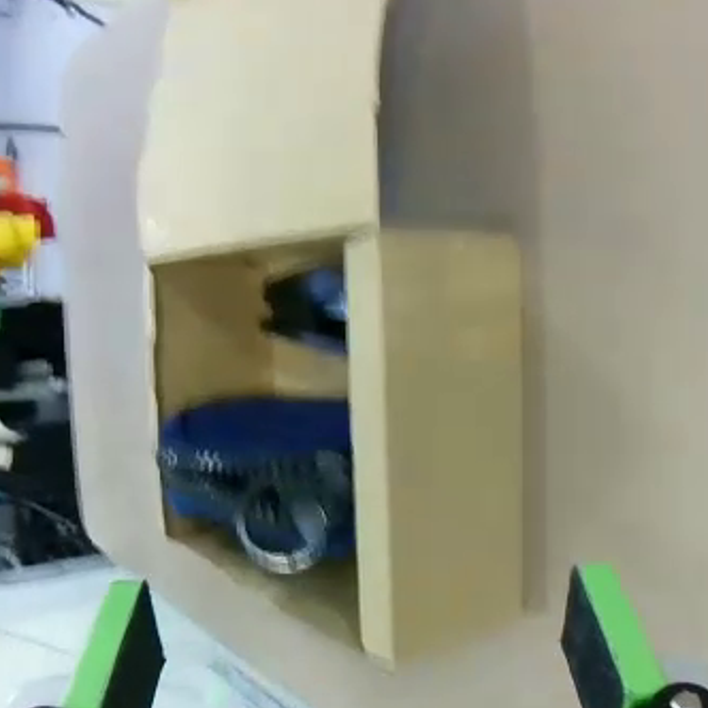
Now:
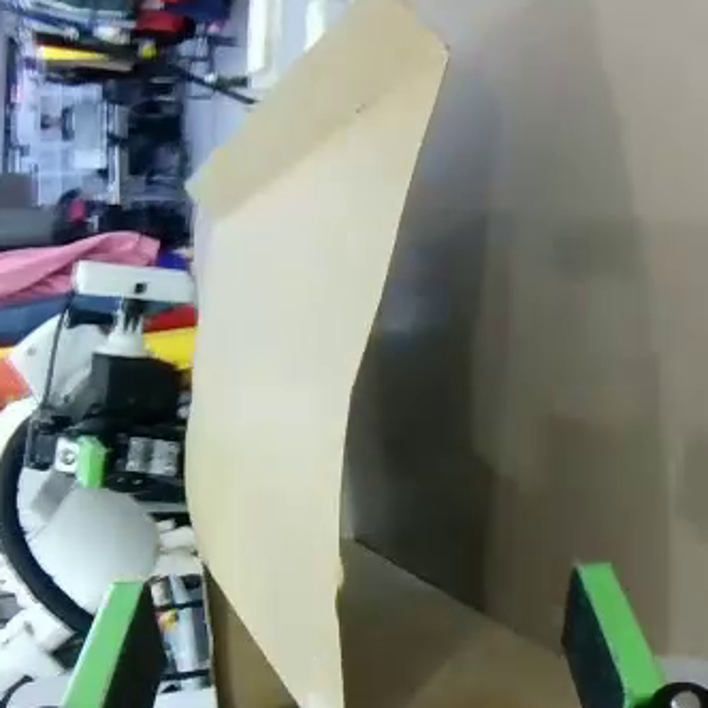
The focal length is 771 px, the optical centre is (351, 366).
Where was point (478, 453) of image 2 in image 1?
[398, 130]
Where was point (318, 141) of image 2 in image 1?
out of view
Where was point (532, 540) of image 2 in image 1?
[442, 167]
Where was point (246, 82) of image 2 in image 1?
out of view
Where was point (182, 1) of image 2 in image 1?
out of view
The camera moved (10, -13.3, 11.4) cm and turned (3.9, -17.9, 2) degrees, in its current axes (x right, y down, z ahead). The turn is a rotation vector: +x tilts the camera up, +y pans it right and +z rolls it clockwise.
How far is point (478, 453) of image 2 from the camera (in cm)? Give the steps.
Same point in image 1: (398, 130)
Lens distortion: too large to triangulate
Estimated depth ≈ 26.7 cm
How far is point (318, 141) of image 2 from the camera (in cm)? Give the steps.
Same point in image 1: out of view, so can't triangulate
Estimated depth ≈ 24.3 cm
